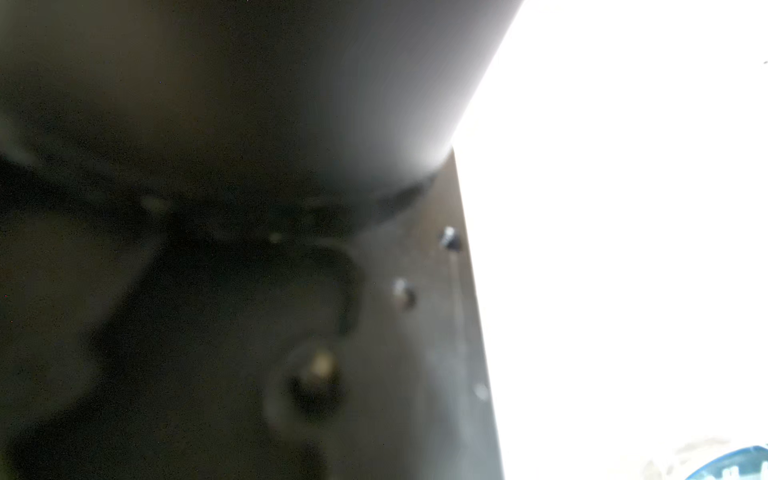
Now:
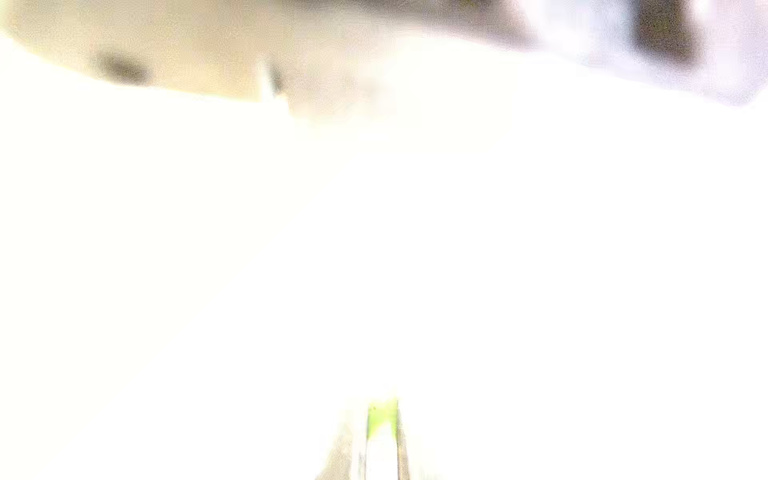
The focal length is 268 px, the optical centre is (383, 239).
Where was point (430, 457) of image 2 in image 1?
moved
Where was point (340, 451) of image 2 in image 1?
moved
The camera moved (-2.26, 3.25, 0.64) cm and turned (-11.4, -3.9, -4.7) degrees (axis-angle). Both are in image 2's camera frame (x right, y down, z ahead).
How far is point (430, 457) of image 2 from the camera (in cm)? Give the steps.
Match in image 1: it moved, so can't triangulate
Depth ≈ 6.2 cm
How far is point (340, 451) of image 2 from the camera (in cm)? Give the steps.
Match in image 1: it moved, so can't triangulate
Depth ≈ 6.2 cm
